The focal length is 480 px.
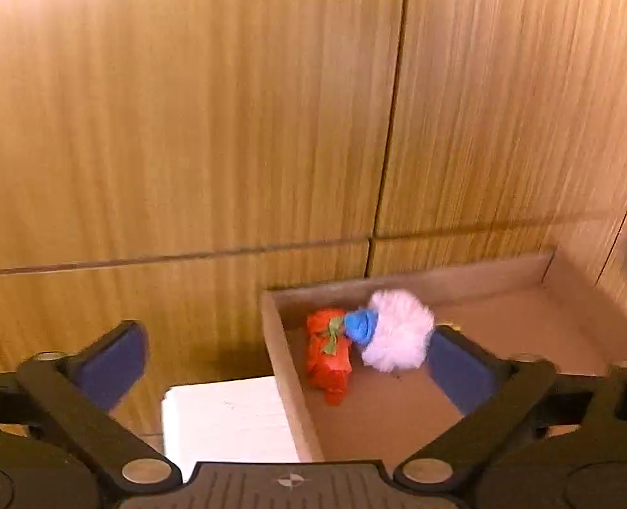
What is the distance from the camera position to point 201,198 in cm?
34.0

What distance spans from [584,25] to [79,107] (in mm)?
409

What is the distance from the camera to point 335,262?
41.1 cm

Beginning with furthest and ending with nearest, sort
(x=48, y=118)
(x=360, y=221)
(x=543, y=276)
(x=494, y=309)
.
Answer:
(x=543, y=276)
(x=494, y=309)
(x=360, y=221)
(x=48, y=118)

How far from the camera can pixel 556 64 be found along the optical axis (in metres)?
0.349

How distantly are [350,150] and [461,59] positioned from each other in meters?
0.111

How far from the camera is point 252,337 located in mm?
436

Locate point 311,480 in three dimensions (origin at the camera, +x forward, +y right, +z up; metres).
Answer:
(0.063, 0.000, -0.032)

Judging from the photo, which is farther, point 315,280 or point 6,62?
point 315,280

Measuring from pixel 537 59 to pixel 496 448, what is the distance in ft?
1.211

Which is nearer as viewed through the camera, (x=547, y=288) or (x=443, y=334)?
(x=443, y=334)

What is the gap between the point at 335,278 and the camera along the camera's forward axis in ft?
1.380

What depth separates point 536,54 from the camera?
0.339 meters

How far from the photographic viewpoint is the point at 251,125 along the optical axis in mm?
316

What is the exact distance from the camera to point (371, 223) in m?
0.396

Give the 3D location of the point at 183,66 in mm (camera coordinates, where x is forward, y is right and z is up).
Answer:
(278, -82, 119)

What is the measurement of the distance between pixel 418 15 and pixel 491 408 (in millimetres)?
295

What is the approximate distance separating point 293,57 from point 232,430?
0.256 metres

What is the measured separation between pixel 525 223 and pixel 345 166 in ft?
0.711

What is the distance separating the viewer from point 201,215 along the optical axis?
349 mm

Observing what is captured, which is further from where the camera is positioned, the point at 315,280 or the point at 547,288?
the point at 547,288

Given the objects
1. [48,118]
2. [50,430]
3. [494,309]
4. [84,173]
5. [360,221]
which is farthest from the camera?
[494,309]

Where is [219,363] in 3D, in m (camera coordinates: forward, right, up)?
(0.446, -0.090, -0.106)
